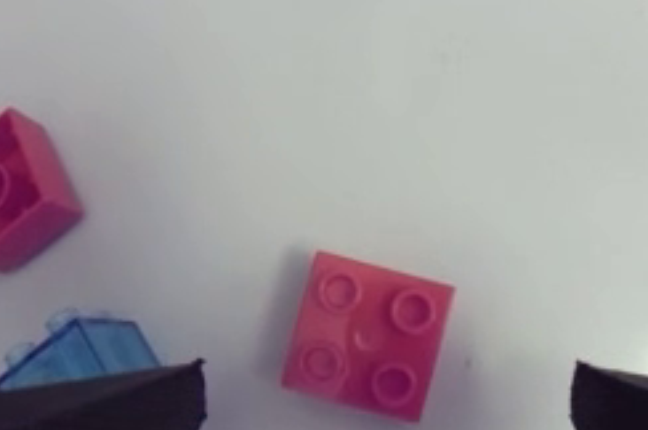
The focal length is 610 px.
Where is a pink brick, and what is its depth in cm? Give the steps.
Location: (375, 311)
Endpoints: (299, 318), (437, 356)
Size in pixels = √((437 - 299)² + (356 - 318)²) = 143 px
Actual size ≈ 3.1 cm
Depth = focal length · actual size / size in pixels = 610 · 3.1 / 143 = 13.2 cm
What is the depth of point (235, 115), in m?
0.16
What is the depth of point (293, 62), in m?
0.16
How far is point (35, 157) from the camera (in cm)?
13.7
